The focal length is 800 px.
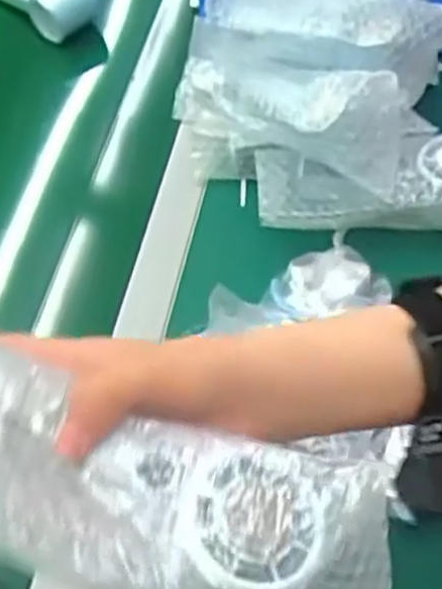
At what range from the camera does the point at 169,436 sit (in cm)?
31.0

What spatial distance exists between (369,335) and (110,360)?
0.373 feet

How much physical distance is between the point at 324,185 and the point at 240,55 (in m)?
0.135

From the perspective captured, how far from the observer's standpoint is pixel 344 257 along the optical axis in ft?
2.124

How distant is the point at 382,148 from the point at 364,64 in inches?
2.98

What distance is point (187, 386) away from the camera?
0.342 metres

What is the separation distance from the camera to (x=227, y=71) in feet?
2.316

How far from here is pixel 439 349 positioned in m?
0.355

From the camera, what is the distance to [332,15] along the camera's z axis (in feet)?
2.120

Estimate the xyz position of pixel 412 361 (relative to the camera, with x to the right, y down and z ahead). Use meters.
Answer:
(0.084, 0.029, 0.357)

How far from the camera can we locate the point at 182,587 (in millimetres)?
281

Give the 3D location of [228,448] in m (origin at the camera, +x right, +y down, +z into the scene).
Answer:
(0.003, 0.059, 0.311)

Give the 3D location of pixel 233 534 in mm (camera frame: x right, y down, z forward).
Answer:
(4, 87, 295)

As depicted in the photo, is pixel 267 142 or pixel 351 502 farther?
pixel 267 142

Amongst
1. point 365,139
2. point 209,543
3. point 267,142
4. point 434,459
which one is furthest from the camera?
point 267,142

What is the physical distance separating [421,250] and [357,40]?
0.184 meters

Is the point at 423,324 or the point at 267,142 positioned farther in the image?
the point at 267,142

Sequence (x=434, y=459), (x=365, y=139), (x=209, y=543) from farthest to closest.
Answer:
(x=365, y=139) > (x=434, y=459) > (x=209, y=543)

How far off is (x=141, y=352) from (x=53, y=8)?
0.581m

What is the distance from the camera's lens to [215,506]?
299 mm

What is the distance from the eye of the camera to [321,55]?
65.3 cm

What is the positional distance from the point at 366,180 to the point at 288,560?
37.5 centimetres
